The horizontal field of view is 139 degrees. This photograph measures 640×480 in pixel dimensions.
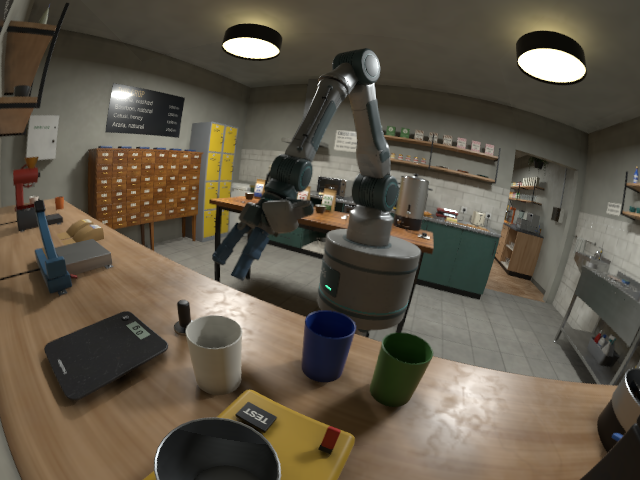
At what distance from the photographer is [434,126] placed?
10.806 feet

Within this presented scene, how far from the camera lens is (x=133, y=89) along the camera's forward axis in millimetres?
2351

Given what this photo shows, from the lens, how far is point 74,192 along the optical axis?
6.737 feet

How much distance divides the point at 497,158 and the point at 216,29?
3.739m

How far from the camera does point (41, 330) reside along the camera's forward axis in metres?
0.301

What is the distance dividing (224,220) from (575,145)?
18.634ft

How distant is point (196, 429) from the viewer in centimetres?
15.3

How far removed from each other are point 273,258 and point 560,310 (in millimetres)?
4340

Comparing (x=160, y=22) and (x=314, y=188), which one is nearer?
(x=160, y=22)

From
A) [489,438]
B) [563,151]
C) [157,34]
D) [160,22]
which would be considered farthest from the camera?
[563,151]

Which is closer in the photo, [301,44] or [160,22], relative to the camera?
[160,22]

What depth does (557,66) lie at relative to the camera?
1.087 meters

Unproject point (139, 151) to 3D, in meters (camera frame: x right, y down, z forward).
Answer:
(-2.122, -1.041, 2.475)

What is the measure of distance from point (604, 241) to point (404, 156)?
3.080 m

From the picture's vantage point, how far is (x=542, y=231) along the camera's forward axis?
3.838m

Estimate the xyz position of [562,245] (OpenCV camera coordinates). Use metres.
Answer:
(3.680, 0.083, 2.804)

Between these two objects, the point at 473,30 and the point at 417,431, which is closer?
the point at 417,431

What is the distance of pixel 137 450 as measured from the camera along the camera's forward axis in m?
0.197

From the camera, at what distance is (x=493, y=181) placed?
2.903m

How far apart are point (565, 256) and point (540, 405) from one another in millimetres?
4085

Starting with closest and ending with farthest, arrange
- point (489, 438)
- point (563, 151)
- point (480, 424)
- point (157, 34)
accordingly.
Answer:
point (489, 438)
point (480, 424)
point (157, 34)
point (563, 151)

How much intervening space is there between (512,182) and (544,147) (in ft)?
13.826

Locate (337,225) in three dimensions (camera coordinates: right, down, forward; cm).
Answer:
(11.4, -9.5, 171.5)
